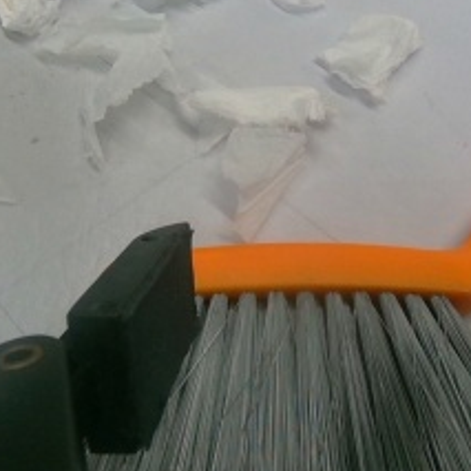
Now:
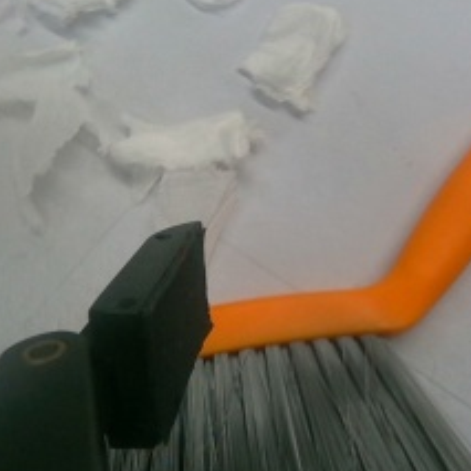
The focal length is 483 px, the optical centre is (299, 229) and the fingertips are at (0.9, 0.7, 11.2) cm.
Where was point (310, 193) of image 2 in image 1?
[378, 172]
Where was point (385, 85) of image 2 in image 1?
[458, 90]
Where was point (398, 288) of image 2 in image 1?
out of view
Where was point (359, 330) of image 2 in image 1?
[431, 293]
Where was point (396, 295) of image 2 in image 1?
out of view
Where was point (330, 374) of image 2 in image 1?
[397, 336]
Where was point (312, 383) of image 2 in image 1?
[376, 342]
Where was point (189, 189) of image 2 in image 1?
[260, 142]
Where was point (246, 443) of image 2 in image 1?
[295, 385]
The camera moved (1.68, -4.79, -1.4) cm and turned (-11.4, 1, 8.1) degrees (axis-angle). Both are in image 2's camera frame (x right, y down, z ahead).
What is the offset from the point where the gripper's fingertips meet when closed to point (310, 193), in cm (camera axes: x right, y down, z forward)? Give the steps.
In image 1: (378, 172)
Lens distortion: small
Corrected for the turn = (378, 172) rotated by (11.4, -1, -8.1) degrees = (357, 61)
Shift in y = 61 - 193 = -132 px
Pixels from centre = 61 - 229 = -168 px
Depth = (focal length × move down - pixels from centre × move ahead) / shift = (483 × (-4.79) - (-168) × (-1.4)) / (-132) = (-2313.57 - 235.2) / (-132) = -2548.77 / (-132) = 19.3 cm
Right of the camera = (x - centre x) × depth / focal length = (310 - 299) × 19.3 / 483 = 0.4 cm
Down from the camera = (y - centre y) × depth / focal length = (193 - 229) × 19.3 / 483 = -1.4 cm
From the fingertips = (right, down, depth) - fingertips = (0.4, -1.4, 19.3) - (0.9, 0.7, 11.2) = (-0.5, -2.1, 8.1) cm
If I closed now, would that point be between the fingertips? no
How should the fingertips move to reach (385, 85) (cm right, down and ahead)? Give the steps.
In image 1: (458, 90)
Lens distortion: small
Corrected for the turn = (458, 90) rotated by (11.4, -1, -8.1) degrees = (432, -44)
Shift in y = -44 - 85 = -129 px
Pixels from centre = -44 - 229 = -273 px
Depth = (focal length × move down - pixels from centre × move ahead) / shift = (483 × (-4.79) - (-273) × (-1.4)) / (-129) = (-2313.57 - 382.2) / (-129) = -2695.77 / (-129) = 20.9 cm
Right of the camera = (x - centre x) × depth / focal length = (385 - 299) × 20.9 / 483 = 3.7 cm
Down from the camera = (y - centre y) × depth / focal length = (85 - 229) × 20.9 / 483 = -6.2 cm
From the fingertips = (right, down, depth) - fingertips = (3.7, -6.2, 20.9) - (0.9, 0.7, 11.2) = (2.8, -6.9, 9.7) cm
If I closed now, would that point be between the fingertips? no
